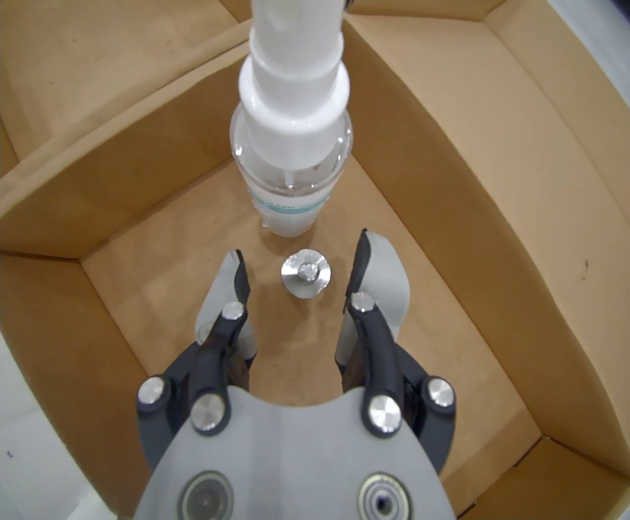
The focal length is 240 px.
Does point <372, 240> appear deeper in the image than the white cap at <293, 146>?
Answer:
yes
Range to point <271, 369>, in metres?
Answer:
0.157m
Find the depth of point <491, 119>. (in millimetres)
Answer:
128mm
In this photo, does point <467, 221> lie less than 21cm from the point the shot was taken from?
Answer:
yes
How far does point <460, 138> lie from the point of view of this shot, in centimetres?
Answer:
10.9cm
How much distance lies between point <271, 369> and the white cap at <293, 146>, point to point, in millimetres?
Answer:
145mm
